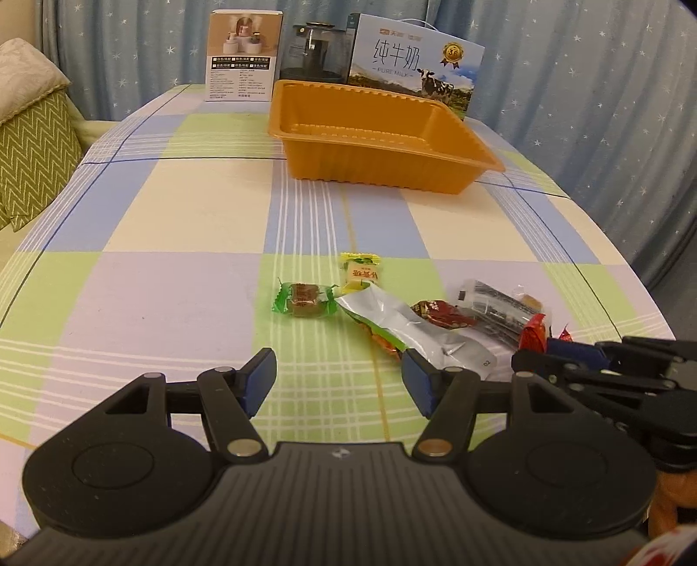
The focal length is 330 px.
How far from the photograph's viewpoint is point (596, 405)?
4.25 inches

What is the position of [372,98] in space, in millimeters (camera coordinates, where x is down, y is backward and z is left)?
(-269, -442, -49)

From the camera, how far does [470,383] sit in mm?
88

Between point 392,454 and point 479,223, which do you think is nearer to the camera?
point 392,454

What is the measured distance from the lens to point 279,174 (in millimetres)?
353

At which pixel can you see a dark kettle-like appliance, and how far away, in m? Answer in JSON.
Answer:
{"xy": [312, 52], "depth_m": 0.504}

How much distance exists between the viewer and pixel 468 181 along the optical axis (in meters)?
0.36

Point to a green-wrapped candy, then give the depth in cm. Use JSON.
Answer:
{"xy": [305, 299], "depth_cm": 21.4}

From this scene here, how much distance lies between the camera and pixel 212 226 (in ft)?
0.89

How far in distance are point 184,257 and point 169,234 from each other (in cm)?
3.8

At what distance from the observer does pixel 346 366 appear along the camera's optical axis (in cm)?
19.9

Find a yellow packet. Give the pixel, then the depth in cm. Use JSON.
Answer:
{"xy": [360, 273], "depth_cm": 24.4}

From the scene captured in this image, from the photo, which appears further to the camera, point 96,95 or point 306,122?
point 96,95

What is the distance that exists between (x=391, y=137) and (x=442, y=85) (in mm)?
242

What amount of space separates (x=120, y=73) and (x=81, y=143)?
11.63 inches

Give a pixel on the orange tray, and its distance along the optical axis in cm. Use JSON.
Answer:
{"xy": [436, 174], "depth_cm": 35.2}

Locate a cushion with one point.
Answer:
(31,144)

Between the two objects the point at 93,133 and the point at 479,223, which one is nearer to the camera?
the point at 479,223

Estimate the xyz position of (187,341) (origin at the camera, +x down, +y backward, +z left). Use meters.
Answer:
(0.043, -0.190, 0.098)

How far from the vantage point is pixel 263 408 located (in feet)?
0.56

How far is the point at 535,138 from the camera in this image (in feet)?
2.59

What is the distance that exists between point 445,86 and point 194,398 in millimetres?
703

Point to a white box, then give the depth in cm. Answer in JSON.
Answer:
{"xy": [243, 57], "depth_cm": 48.3}
